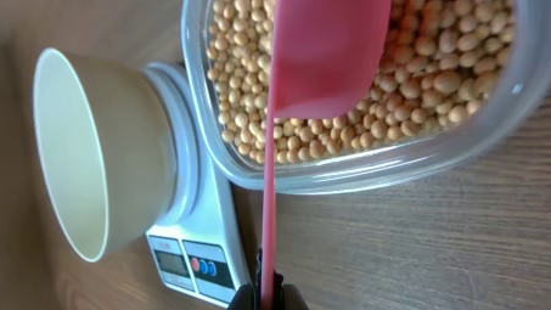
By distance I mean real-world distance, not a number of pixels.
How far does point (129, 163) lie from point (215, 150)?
0.061 metres

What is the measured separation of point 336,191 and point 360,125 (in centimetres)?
5.8

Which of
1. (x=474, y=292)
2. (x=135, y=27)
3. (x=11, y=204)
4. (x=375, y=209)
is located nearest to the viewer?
(x=474, y=292)

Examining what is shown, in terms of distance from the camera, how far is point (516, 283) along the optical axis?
0.570 feet

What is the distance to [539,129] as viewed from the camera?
6.26 inches

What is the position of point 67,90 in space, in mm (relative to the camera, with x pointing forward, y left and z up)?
(342, 182, 57)

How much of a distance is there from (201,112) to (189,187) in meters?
0.060

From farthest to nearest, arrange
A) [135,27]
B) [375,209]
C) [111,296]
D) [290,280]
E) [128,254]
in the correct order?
[111,296], [128,254], [135,27], [290,280], [375,209]

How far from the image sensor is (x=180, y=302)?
43.4 cm

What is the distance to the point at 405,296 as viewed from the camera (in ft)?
0.713

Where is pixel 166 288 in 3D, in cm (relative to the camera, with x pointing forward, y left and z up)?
(45.7, 12.8, -15.7)

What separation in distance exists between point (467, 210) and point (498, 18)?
8.6 cm

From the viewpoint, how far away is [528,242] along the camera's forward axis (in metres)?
0.168

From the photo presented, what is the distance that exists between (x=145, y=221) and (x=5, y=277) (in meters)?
0.866

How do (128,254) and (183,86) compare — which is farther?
(128,254)

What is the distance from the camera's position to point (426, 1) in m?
0.164

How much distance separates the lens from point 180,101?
30.3cm

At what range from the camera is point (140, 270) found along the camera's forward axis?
0.508 meters

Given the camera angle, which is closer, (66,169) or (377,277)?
(377,277)

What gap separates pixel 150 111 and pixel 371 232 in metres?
0.174

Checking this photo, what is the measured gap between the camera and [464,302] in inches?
7.60

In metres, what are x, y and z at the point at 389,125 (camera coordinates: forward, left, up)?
(0.183, -0.053, 0.013)

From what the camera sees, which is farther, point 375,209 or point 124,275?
point 124,275
